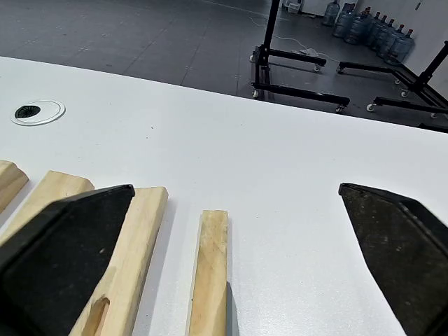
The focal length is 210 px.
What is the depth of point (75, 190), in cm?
18.4
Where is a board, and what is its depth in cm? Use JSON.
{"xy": [207, 318], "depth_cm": 14.8}
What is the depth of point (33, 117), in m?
0.266
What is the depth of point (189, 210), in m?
0.215
